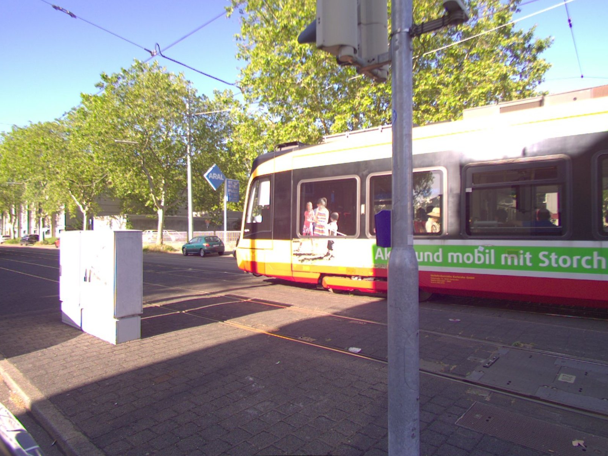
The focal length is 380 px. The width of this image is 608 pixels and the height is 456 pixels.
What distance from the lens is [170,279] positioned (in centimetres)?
1124

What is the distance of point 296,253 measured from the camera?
28.0 feet

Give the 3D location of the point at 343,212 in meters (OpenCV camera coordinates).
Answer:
(0.82, -0.32, 7.82)

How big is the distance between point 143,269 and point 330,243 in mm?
4044

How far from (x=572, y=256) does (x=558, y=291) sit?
1.79 ft

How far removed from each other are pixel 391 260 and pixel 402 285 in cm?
50

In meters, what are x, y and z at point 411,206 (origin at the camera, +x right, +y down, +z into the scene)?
(0.55, -0.11, 1.92)

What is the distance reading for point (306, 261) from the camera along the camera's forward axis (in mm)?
8366

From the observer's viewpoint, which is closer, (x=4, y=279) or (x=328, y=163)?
(x=328, y=163)

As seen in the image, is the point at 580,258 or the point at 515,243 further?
the point at 515,243

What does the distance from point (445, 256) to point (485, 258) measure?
644 mm

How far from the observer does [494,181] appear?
6267mm

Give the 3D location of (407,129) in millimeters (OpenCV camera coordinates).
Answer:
(508, -471, 1868)

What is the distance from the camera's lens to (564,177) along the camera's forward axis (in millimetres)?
6463

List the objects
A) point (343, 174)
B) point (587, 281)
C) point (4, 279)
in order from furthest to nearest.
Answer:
point (4, 279)
point (343, 174)
point (587, 281)

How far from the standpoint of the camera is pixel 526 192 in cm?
823

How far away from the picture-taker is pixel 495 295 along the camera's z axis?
628 cm

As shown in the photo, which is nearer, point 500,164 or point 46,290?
point 500,164

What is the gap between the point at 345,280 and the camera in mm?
8368

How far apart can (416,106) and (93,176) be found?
39.0 metres

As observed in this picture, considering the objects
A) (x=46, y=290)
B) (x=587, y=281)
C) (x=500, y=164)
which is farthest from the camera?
(x=46, y=290)

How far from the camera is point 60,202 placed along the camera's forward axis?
46.2 m

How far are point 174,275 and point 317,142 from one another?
22.6 ft
